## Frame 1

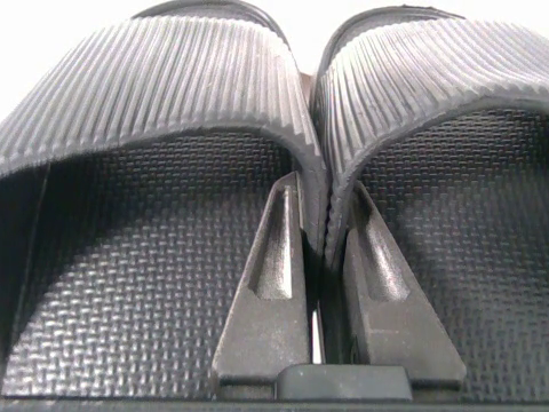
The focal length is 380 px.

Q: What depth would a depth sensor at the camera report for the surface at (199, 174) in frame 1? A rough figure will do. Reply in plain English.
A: I'd estimate 170 millimeters.
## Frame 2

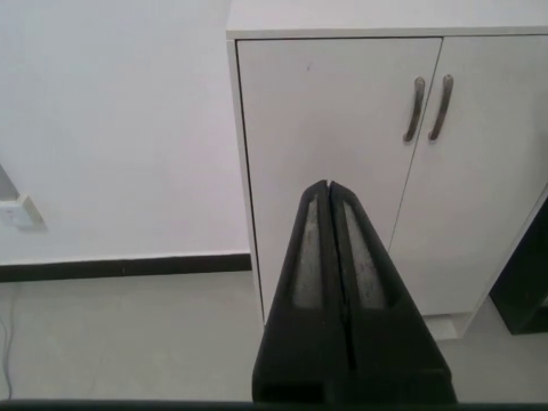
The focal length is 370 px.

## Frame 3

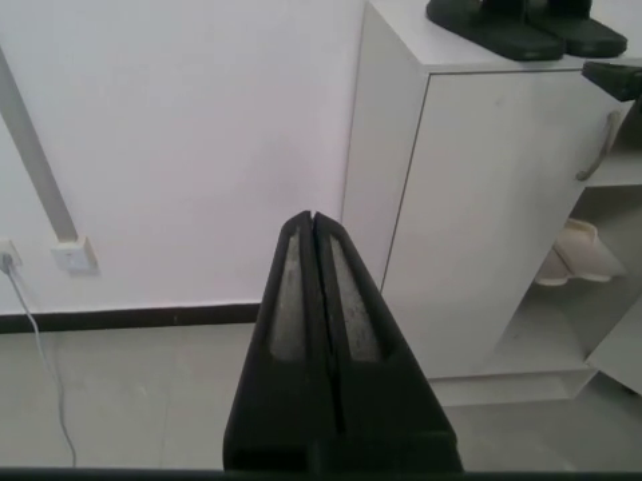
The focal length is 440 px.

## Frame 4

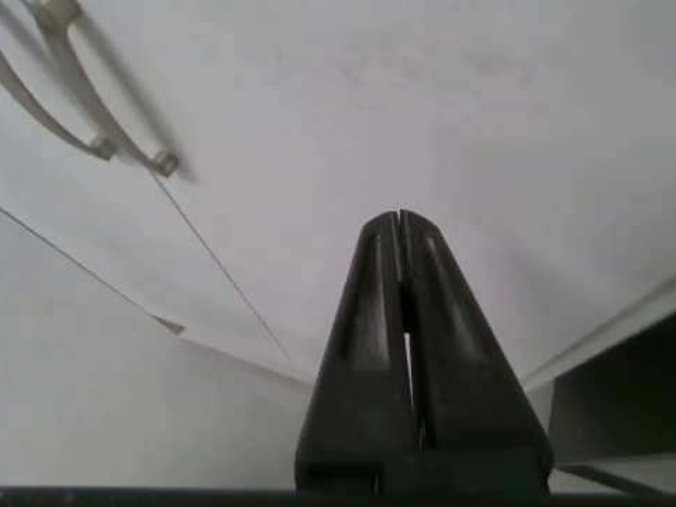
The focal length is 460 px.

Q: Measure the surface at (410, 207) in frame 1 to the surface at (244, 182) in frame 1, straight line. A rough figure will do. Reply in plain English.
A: Estimated: 76 millimeters.
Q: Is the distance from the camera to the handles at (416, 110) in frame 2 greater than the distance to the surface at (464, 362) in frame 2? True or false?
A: false
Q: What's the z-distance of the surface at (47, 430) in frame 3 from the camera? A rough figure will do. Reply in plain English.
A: The surface at (47, 430) in frame 3 sits about 858 millimeters away.
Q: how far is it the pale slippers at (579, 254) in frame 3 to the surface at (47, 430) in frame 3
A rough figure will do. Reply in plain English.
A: It comes to 1102 millimeters.
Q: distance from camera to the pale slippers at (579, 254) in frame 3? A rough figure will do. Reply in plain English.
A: Close to 840 millimeters.
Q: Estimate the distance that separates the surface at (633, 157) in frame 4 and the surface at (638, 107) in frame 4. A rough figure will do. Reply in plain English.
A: Around 26 millimeters.
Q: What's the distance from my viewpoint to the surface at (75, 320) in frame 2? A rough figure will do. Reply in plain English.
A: 991 millimeters.
